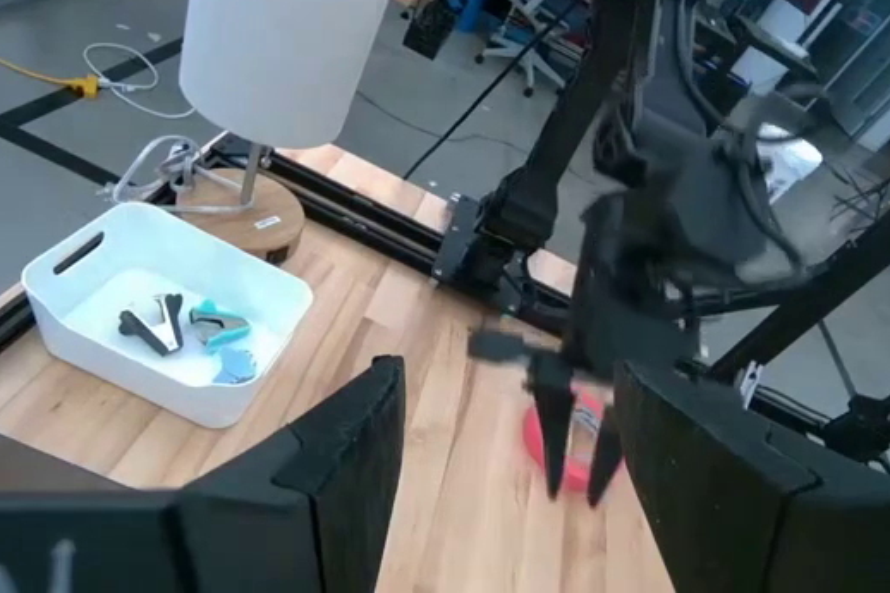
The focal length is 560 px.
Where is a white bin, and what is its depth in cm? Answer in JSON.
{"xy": [140, 255], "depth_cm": 52.9}
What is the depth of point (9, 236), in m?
1.472
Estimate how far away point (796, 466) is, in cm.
6.4
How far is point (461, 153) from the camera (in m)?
2.874
